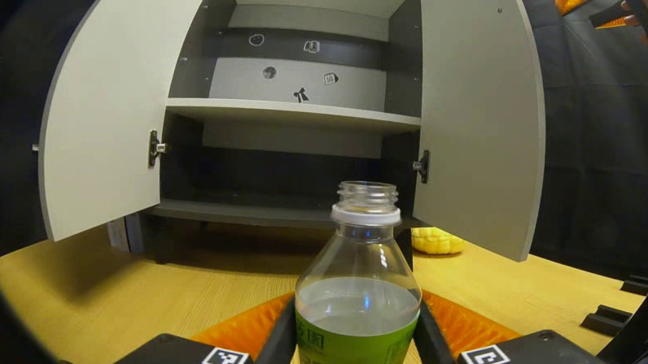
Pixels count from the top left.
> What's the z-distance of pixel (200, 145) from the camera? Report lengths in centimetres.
Roughly 60.2cm.
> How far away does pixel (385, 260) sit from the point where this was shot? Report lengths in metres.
Roughly 0.111m.
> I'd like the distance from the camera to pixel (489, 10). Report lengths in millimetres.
Roughly 228mm.
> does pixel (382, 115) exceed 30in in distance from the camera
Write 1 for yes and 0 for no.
0
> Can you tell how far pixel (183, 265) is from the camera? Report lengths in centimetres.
Roughly 42.8cm.
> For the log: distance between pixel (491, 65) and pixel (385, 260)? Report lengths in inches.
Roughly 12.4in.
